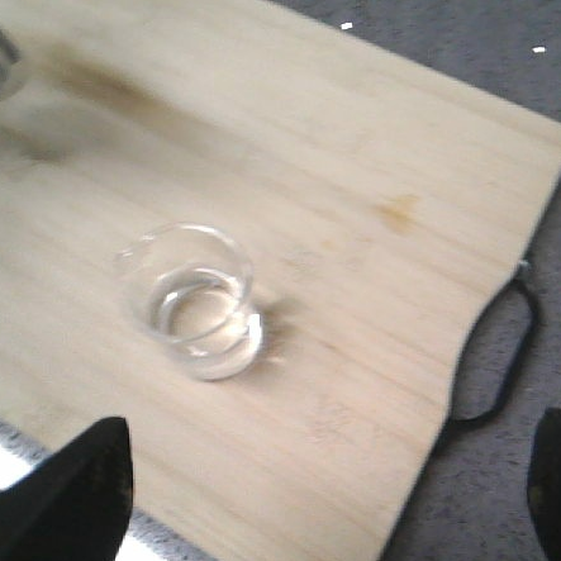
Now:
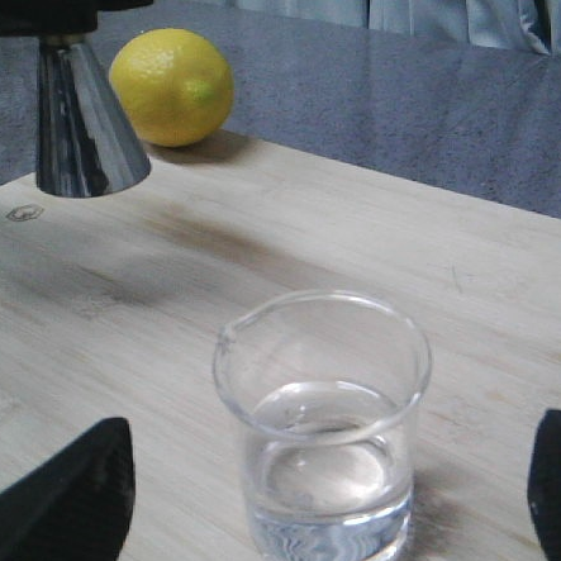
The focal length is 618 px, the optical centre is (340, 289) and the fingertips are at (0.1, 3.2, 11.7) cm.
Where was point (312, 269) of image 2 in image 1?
[190, 122]
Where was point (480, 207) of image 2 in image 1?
[339, 43]
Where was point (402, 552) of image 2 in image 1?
[256, 356]
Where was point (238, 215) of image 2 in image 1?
[120, 55]
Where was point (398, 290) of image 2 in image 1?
[263, 145]
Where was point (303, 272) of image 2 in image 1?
[183, 126]
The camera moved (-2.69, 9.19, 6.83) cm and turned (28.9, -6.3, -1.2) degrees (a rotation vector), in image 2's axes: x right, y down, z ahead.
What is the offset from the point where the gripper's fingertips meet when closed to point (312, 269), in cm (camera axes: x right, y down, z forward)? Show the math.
Same point in image 1: (190, 122)
Lens distortion: small
Without the rotation = (190, 122) rotated by (-28.9, 6.3, 1.2) degrees = (263, 439)
Parallax in y = 439 - 269 = 170 px
Pixels from centre = 439 - 289 = 150 px
Depth = (focal length * move down - pixels from centre * move ahead) / parallax = (618 * 9.19 - 150 * 6.83) / 170 = (5679.42 - 1024.5) / 170 = 4654.92 / 170 = 27.4 cm
Right of the camera = (x - centre x) * depth / focal length = (312 - 340) * 27.4 / 618 = -1.2 cm
Down from the camera = (y - centre y) * depth / focal length = (269 - 289) * 27.4 / 618 = -0.9 cm
From the fingertips = (right, down, depth) - fingertips = (-1.2, -0.9, 27.4) - (0.1, 3.2, 11.7) = (-1.3, -4.1, 15.7) cm
Between the fingers? no
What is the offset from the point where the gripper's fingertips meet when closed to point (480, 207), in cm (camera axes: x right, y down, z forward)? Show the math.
Same point in image 1: (339, 43)
Lens distortion: small
Without the rotation = (339, 43) rotated by (-28.9, 6.3, 1.2) degrees = (408, 368)
Parallax in y = 368 - 207 = 161 px
Pixels from centre = 368 - 289 = 79 px
Depth = (focal length * move down - pixels from centre * move ahead) / parallax = (618 * 9.19 - 79 * 6.83) / 161 = (5679.42 - 539.57) / 161 = 5139.85 / 161 = 31.9 cm
Right of the camera = (x - centre x) * depth / focal length = (480 - 340) * 31.9 / 618 = 7.2 cm
Down from the camera = (y - centre y) * depth / focal length = (207 - 289) * 31.9 / 618 = -4.2 cm
From the fingertips = (right, down, depth) - fingertips = (7.2, -4.2, 31.9) - (0.1, 3.2, 11.7) = (7.1, -7.4, 20.2) cm
Between the fingers? no
